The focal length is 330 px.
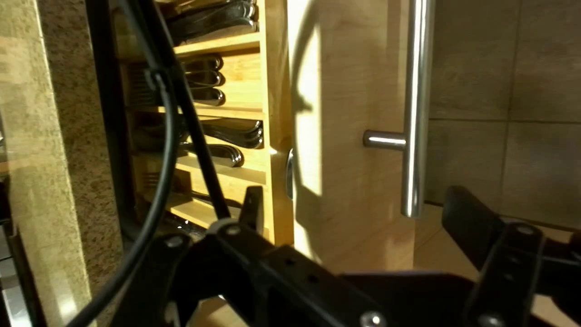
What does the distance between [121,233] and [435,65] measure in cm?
82.9

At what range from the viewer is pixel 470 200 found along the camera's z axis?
13.9 centimetres

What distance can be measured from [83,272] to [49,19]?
24.6 cm

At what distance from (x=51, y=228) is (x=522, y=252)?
1.586 ft

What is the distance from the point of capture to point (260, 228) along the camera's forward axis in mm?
138

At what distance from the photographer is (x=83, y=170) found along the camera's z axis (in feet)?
1.080

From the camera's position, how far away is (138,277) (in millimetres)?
91

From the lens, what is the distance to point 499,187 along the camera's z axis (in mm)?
819

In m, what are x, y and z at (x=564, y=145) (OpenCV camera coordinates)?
(0.588, -0.040, 0.720)

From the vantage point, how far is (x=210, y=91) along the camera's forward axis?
0.343 meters

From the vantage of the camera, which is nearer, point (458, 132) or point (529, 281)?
point (529, 281)

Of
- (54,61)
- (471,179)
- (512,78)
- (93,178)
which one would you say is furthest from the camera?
(471,179)

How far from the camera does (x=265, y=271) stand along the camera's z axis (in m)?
0.089

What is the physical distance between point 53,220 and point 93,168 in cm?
12.3

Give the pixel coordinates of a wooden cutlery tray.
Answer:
(277, 204)

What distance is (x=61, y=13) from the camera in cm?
30.1

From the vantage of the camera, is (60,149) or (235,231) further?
(60,149)

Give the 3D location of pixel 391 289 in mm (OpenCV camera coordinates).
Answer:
(27, 34, 90)
